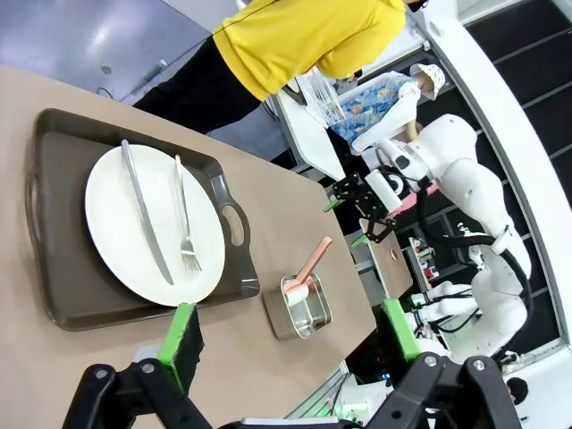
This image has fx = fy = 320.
The surface at (469, 136) appears at a camera distance of 22.0 inches.
The z-distance from the camera to the surface at (313, 350) is 27.4 inches.
The camera is separated from the surface at (14, 329) by 9.1 inches.
The scene depth at the surface at (216, 165) is 25.0 inches.
